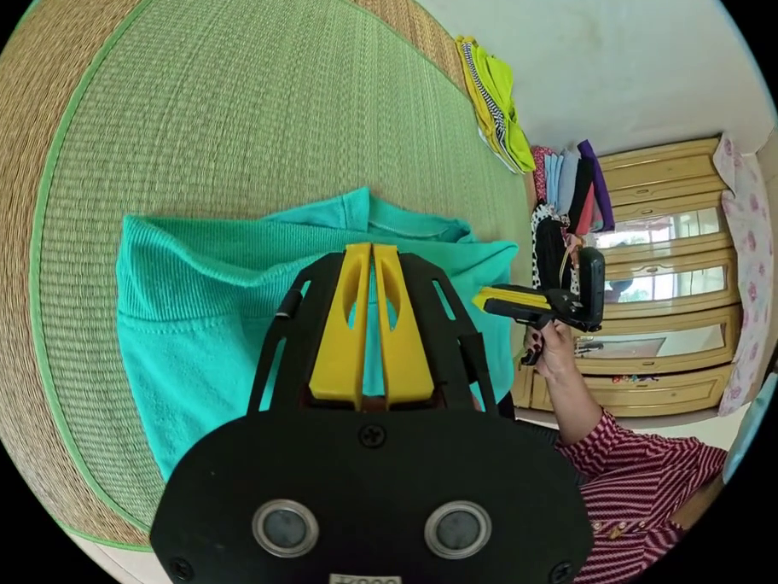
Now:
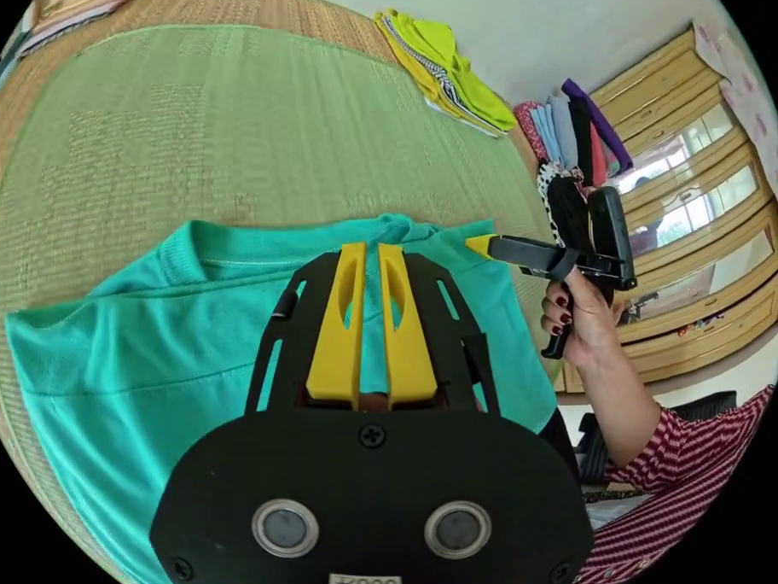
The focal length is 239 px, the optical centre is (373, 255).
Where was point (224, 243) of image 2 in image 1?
[373, 208]
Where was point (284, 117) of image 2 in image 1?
[404, 120]
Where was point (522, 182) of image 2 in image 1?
[521, 213]
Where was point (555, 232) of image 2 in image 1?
[534, 261]
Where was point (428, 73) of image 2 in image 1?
[488, 110]
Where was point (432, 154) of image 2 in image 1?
[476, 178]
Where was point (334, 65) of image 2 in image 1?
[431, 82]
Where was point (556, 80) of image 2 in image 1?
[575, 137]
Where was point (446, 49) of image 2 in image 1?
[505, 91]
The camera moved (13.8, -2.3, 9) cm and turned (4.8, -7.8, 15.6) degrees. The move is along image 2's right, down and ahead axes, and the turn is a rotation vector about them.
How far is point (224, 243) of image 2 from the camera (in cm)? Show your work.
Same point in image 1: (373, 208)
Lens distortion: too large to triangulate
Depth by eye ≈ 16.4 cm
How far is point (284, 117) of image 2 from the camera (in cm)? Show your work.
Same point in image 1: (404, 120)
Lens distortion: too large to triangulate
Depth by eye ≈ 23.5 cm
